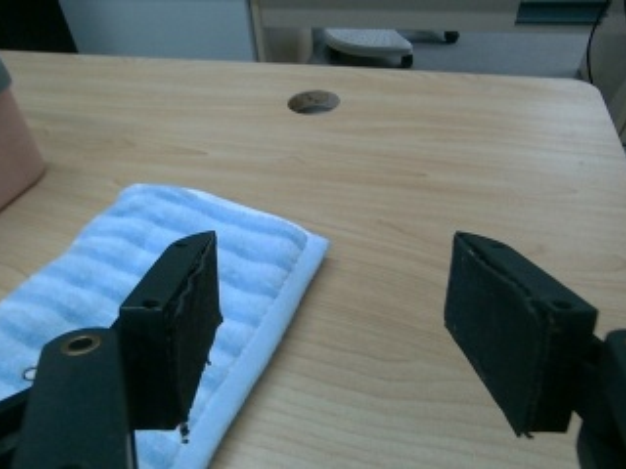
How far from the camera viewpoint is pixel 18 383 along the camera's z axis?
18.6 cm

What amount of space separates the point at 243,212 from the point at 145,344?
192 mm

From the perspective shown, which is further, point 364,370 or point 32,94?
point 32,94

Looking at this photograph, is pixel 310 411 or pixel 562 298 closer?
pixel 562 298

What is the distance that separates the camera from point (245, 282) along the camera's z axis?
0.23 meters

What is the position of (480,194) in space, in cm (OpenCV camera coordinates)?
(11.2, -2.7, 29.0)

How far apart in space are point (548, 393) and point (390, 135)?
302mm

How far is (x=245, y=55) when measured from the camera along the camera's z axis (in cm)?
144.2

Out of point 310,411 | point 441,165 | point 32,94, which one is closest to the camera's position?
point 310,411

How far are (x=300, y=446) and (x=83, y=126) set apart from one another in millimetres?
365

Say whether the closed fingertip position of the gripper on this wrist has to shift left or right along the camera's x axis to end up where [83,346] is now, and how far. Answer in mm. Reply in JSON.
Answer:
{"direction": "left", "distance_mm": 40}

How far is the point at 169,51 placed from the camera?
1469mm

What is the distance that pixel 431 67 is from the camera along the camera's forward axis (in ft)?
5.80

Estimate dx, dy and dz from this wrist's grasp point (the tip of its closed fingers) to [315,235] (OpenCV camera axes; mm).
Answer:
(-3, -6, 134)

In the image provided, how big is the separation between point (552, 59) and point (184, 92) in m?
1.81

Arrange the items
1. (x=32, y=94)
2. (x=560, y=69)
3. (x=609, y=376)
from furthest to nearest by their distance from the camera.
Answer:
(x=560, y=69), (x=32, y=94), (x=609, y=376)

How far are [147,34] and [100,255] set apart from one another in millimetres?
1466

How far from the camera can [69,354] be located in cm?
6.1

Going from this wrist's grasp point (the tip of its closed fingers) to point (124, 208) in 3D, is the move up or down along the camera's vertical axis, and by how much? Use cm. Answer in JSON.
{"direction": "up", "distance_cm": 2.3}

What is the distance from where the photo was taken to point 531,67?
1710mm

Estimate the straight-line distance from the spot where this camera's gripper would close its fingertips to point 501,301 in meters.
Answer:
0.05

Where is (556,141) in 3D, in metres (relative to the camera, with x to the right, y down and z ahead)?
(0.186, -0.071, 0.331)

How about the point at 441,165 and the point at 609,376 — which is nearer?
the point at 609,376

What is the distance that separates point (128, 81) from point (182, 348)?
1.576 feet

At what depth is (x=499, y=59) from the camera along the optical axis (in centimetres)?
178.8

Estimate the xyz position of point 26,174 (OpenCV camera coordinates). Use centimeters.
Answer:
(-22.2, -4.6, 31.8)

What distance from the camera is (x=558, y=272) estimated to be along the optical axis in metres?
0.24
